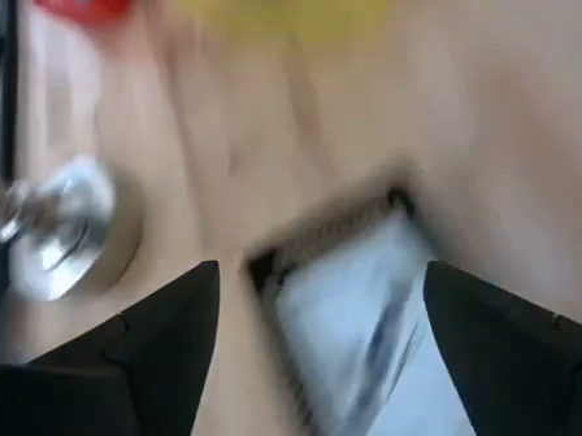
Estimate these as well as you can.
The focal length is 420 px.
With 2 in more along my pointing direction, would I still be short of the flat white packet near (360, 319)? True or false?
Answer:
true
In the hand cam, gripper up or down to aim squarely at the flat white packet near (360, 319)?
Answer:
down
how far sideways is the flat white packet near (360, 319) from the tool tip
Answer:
right: 1.2 in
